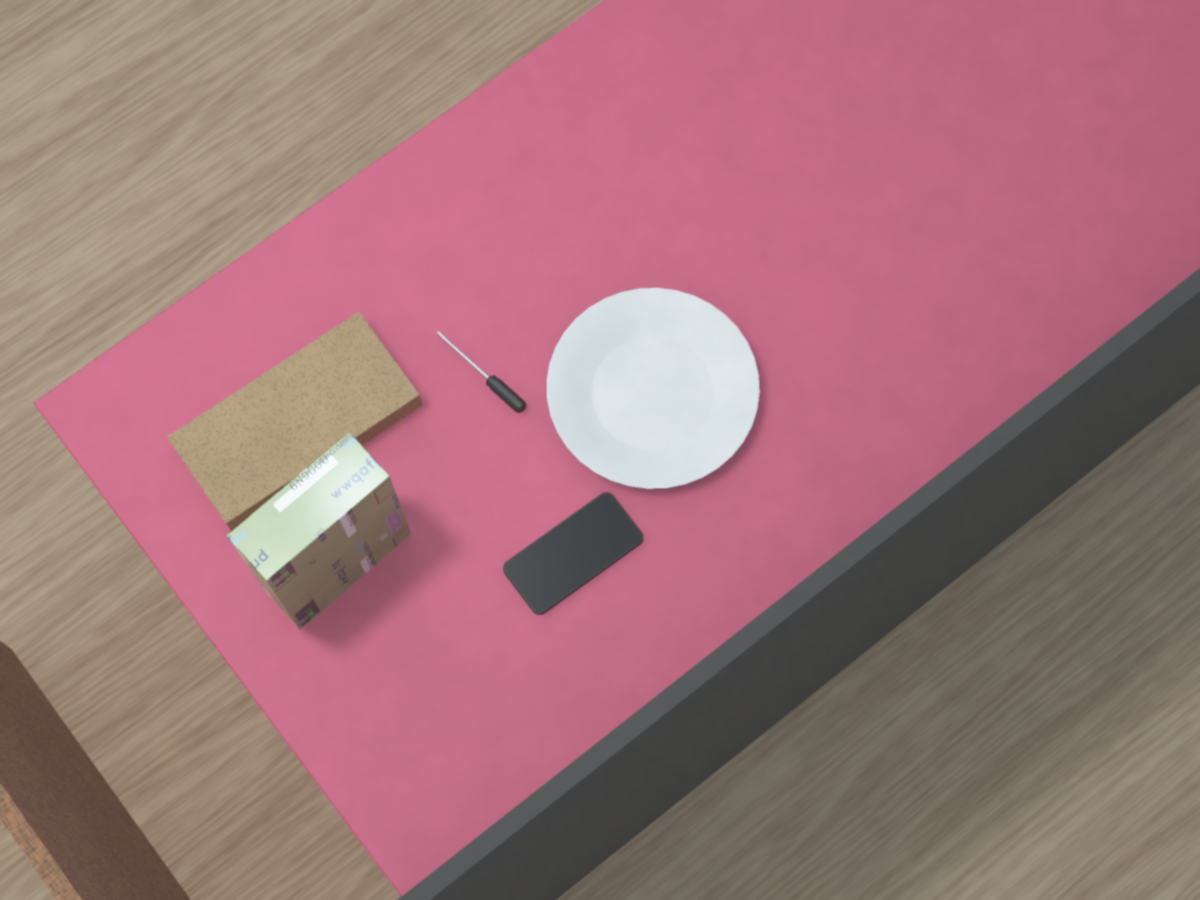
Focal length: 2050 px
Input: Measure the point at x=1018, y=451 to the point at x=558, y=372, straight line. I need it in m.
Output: 0.52 metres.
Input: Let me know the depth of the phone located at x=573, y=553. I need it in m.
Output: 2.27 metres.
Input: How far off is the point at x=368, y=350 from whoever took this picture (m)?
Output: 2.32 metres.
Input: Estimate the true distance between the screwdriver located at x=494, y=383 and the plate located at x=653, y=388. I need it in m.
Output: 0.18 metres.
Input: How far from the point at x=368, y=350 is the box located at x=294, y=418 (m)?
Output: 0.11 metres.
